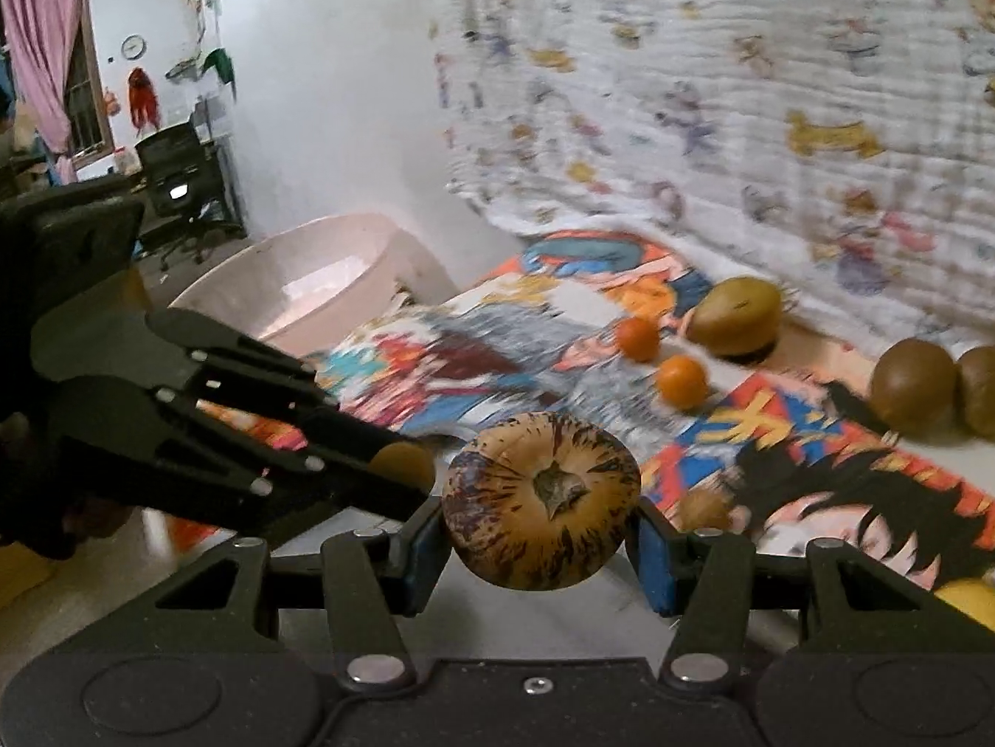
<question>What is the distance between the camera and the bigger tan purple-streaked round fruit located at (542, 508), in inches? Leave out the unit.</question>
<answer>4.8</answer>
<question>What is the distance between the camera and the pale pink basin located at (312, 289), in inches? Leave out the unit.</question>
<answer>48.2</answer>
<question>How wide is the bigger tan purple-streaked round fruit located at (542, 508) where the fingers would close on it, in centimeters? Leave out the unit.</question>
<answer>4.7</answer>
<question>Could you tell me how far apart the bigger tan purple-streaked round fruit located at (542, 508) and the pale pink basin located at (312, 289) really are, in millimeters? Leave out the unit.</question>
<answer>1250</answer>
